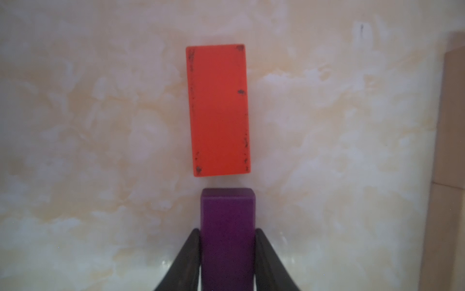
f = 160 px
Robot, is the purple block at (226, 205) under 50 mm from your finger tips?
yes
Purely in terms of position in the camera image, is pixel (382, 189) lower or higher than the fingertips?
higher
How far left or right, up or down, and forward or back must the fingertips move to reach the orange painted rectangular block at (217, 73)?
5 mm to the left, 81 mm up and 25 mm forward
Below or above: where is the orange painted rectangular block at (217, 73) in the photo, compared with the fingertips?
above
